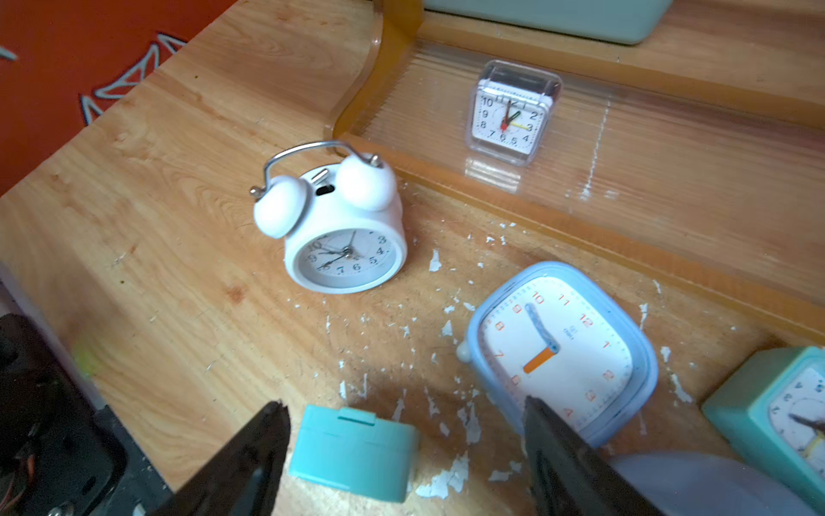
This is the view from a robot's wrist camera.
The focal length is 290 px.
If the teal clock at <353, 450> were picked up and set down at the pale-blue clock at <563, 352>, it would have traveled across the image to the right.
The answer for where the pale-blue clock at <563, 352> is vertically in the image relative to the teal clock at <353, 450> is up.
